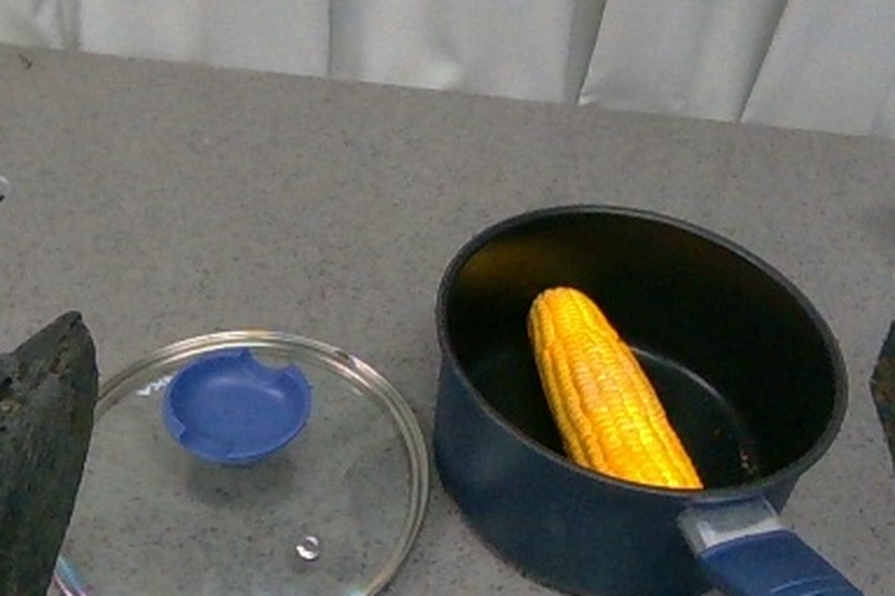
Q: From this vantage point, how far off is the pot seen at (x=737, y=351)? (in m) Answer in JSON.
A: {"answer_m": 0.448}
Q: To aim at the pot, must I shift up or down in what my camera sees? Answer in JSON.
A: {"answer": "down"}
Q: Could you work out how far sideways the hand has to go to line up with the pot? (in m) Answer in JSON. Use signs: + is right.
A: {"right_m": 0.157}
